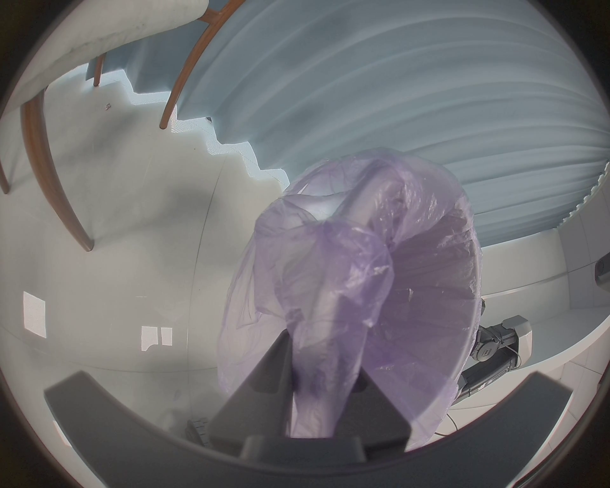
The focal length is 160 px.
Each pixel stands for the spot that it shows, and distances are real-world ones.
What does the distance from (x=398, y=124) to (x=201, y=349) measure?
980 millimetres

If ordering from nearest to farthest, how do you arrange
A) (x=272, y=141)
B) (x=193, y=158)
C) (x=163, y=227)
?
1. (x=163, y=227)
2. (x=193, y=158)
3. (x=272, y=141)

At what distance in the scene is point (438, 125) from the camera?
0.40 meters

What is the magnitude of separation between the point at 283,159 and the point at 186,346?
0.75 metres

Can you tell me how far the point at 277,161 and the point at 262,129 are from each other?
15.8 centimetres

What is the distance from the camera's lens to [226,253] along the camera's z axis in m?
0.53

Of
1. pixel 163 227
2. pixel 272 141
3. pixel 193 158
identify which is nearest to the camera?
pixel 163 227

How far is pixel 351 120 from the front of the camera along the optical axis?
0.46 m

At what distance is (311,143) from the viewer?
0.57 meters

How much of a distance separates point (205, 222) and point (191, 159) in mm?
230

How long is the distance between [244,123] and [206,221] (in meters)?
0.36

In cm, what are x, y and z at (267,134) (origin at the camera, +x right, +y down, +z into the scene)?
(-14.2, -41.8, 54.2)

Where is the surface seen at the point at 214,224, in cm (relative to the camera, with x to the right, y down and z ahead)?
(-30.4, -6.8, 50.4)

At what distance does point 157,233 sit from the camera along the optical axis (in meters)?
0.35

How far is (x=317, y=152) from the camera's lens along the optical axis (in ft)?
1.90

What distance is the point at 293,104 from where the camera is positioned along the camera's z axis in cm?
41.0

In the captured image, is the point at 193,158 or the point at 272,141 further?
the point at 272,141

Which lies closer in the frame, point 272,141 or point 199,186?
point 199,186

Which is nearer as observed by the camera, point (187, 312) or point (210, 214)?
point (187, 312)

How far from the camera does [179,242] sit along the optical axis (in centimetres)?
40.0

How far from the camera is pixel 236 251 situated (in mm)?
565

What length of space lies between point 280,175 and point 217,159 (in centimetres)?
29.7

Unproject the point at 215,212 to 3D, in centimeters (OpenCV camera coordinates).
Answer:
(-30.8, -11.1, 51.6)
